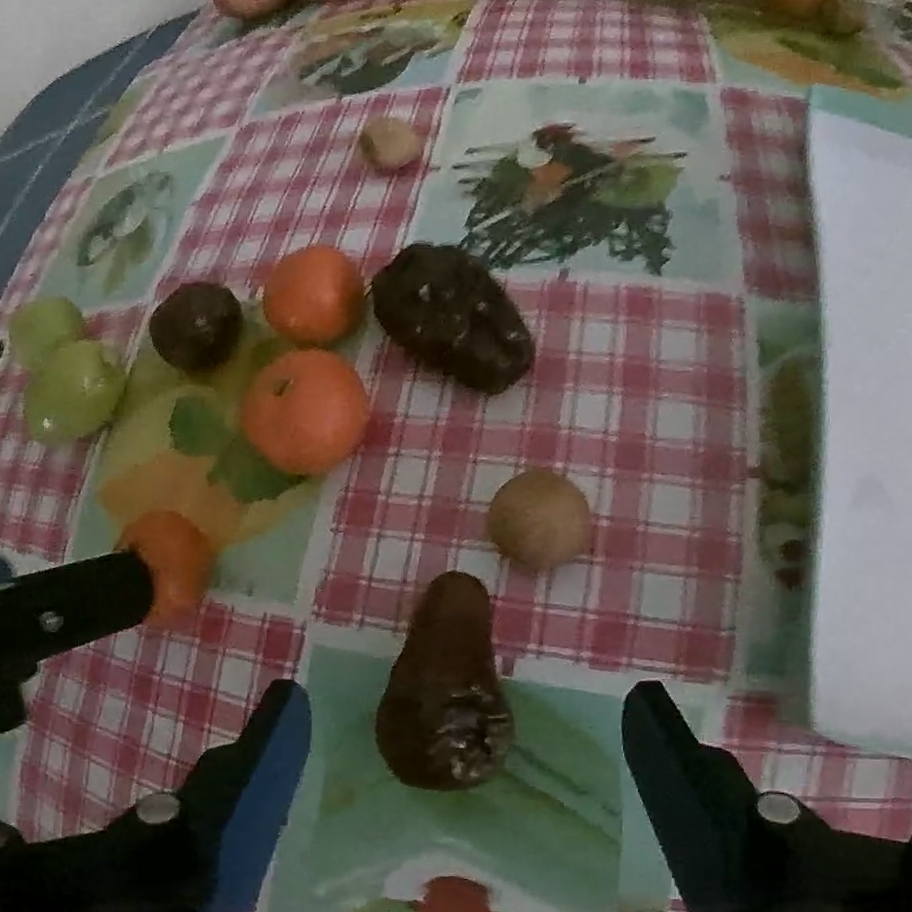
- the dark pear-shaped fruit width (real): 29 millimetres
